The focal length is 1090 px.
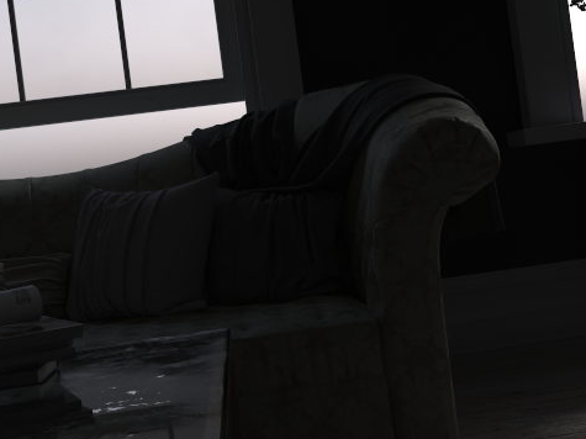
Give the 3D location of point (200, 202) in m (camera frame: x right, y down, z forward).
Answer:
(-0.30, -0.06, 3.57)

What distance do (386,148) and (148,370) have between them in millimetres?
1539

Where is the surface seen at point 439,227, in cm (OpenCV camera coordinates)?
(40, 2, 298)

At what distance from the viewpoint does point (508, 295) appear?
4.66 m

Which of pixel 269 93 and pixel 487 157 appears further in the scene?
pixel 269 93

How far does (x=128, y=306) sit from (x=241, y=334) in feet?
2.07

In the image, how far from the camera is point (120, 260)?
3.53 metres

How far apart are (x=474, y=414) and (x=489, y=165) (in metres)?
0.96

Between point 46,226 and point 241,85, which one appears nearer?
point 46,226

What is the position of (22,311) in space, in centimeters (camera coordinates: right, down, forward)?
(-42, 14, 175)

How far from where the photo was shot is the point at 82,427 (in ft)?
4.28

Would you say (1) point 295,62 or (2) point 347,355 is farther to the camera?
(1) point 295,62

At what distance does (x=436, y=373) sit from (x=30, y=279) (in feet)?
4.82

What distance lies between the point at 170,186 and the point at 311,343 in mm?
1138

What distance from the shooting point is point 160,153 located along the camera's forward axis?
159 inches

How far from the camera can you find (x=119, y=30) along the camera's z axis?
4534 mm

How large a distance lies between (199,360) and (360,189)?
181 cm

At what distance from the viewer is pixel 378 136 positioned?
3298 millimetres

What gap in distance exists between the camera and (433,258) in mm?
2975

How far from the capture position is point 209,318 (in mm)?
3255

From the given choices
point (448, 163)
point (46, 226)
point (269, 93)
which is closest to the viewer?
point (448, 163)

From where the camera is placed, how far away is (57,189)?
398 cm

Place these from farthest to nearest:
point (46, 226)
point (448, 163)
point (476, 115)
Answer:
1. point (46, 226)
2. point (476, 115)
3. point (448, 163)
